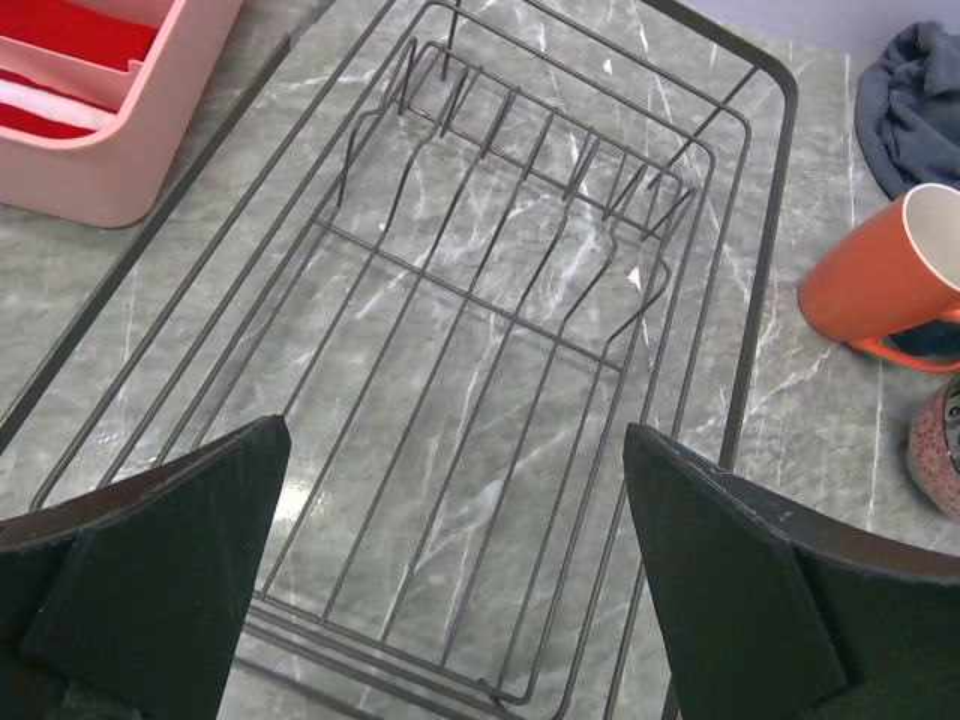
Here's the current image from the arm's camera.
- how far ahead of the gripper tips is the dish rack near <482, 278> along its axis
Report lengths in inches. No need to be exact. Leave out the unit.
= 8
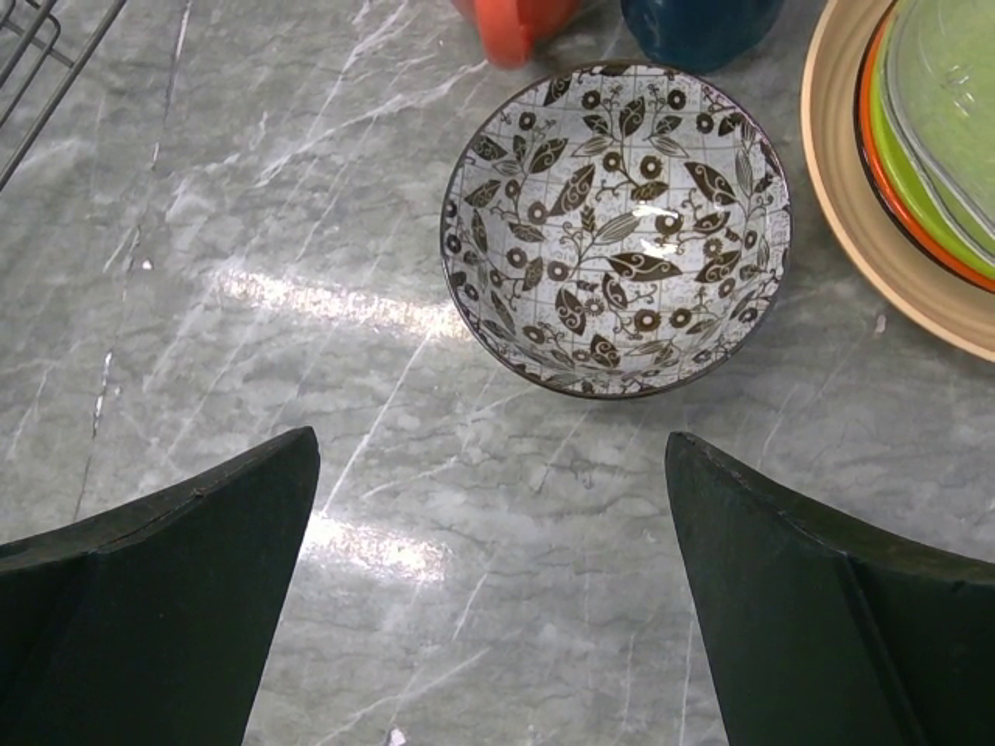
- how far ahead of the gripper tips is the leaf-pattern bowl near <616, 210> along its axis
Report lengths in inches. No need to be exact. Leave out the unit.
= 5
